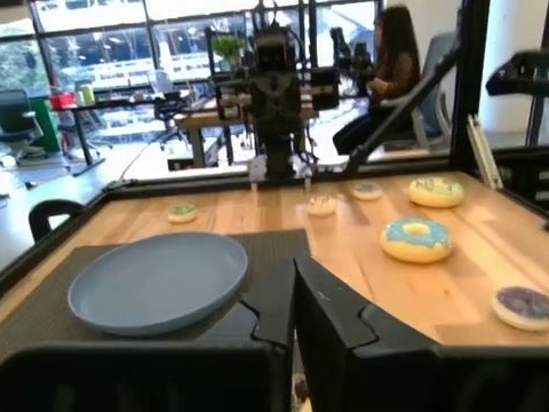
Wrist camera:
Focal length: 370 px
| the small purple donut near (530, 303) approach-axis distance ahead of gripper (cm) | 19 |
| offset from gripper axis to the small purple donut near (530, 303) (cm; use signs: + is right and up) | +23, -14 |
